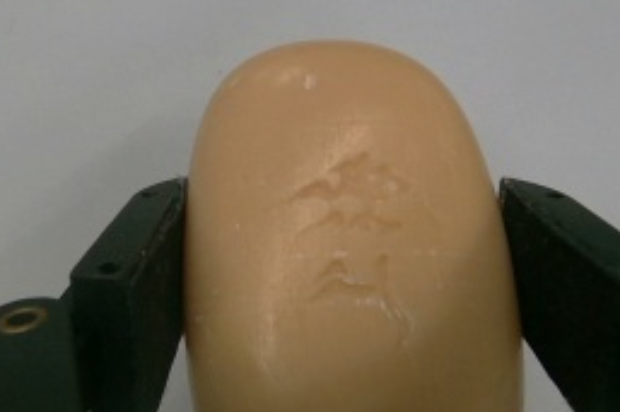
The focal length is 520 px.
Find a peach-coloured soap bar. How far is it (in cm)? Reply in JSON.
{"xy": [355, 324], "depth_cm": 7.4}
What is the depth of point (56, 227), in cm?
15.8
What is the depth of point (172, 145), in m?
0.171
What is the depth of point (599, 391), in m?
0.069
